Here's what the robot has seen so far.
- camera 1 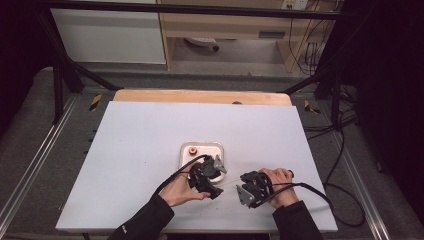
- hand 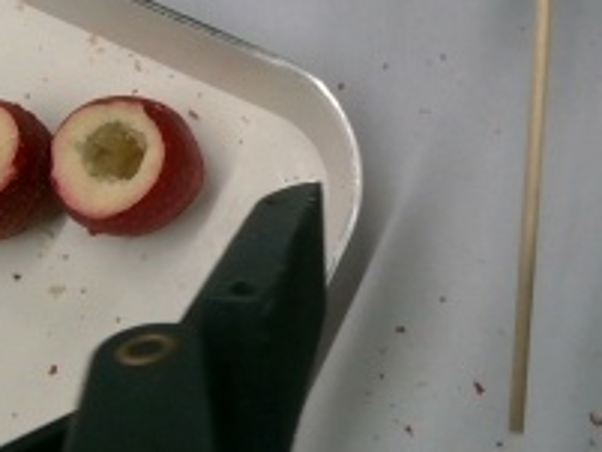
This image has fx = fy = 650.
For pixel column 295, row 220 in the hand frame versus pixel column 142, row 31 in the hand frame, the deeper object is pixel column 142, row 31 in the hand frame.
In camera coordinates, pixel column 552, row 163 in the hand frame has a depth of 14.9 cm.
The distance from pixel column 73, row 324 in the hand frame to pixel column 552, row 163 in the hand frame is 11.7 cm.
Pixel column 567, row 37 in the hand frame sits 15.3 cm from the camera.
